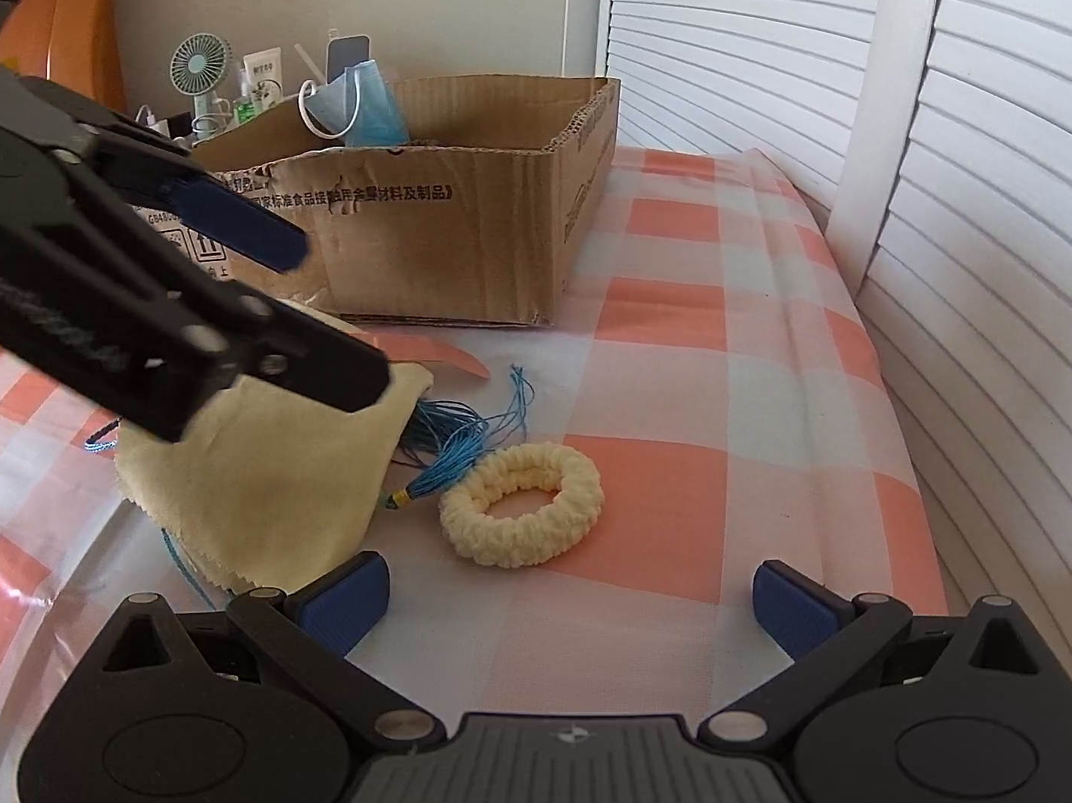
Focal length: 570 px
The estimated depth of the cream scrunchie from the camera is 14 cm.
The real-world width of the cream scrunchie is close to 4 cm.
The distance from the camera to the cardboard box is 20 cm.
